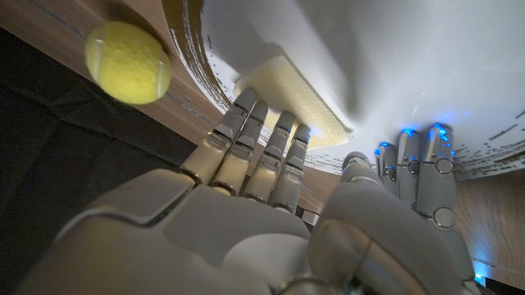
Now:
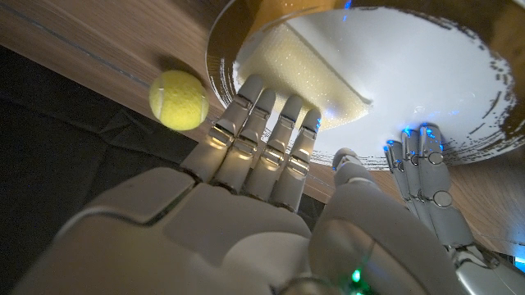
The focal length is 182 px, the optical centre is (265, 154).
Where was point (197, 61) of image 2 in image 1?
[154, 14]
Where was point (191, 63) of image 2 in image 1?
[147, 16]
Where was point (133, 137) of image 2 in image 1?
[94, 115]
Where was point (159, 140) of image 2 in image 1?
[126, 123]
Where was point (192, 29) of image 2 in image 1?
out of view
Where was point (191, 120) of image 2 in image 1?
[142, 89]
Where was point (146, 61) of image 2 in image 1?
[92, 9]
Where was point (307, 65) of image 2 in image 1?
moved
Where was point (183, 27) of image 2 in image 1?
out of view
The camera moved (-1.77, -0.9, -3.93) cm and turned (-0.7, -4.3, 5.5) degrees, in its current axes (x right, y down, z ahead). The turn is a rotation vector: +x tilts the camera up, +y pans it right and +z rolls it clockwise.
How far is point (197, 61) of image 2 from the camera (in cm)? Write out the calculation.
Match in image 1: (154, 14)
Lens distortion: small, but non-square pixels can throw off triangulation
Depth by eye: about 19.1 cm
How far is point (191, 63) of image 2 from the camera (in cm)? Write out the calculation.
Match in image 1: (147, 16)
Lens distortion: small, but non-square pixels can throw off triangulation
Depth by eye: about 19.9 cm
